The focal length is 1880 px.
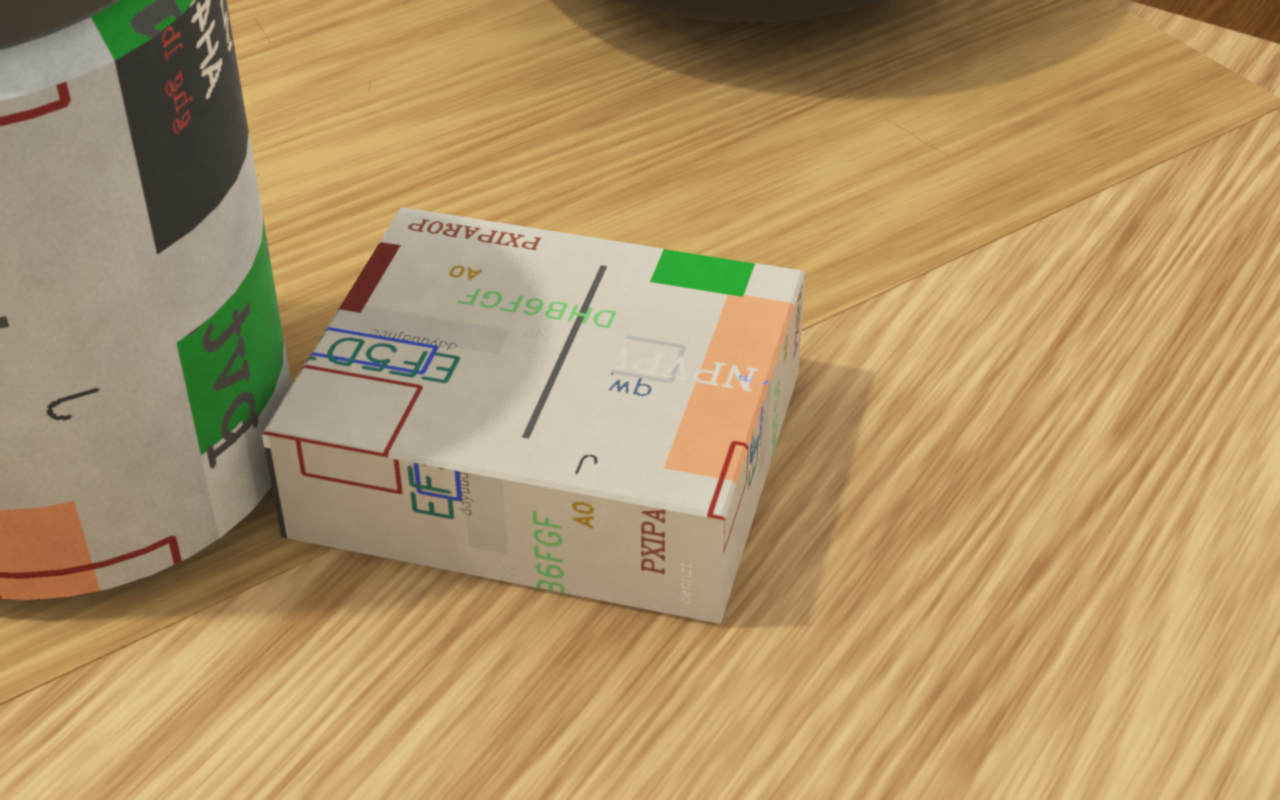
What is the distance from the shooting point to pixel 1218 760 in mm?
330

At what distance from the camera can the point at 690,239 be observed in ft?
1.451

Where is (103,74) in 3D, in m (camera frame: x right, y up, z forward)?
(-0.083, 0.050, 0.290)

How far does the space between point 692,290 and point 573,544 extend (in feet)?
0.208

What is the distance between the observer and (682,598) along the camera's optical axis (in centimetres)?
35.0

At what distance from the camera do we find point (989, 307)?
0.424 m

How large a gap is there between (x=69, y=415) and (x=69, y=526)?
0.026 metres

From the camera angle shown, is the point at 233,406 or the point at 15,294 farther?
the point at 233,406

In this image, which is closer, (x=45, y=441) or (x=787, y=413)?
(x=45, y=441)

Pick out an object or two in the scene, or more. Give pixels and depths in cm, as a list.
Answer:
- box (543,411): 35.4 cm

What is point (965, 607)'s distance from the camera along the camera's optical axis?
356 mm

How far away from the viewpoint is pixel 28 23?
281 mm

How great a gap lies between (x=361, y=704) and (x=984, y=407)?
0.147 metres

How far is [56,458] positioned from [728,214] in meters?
0.181

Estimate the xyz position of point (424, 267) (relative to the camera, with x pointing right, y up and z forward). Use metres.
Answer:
(-0.044, 0.027, 0.387)

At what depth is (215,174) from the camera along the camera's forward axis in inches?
12.72

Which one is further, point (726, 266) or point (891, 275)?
point (891, 275)

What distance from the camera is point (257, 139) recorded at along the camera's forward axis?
474mm
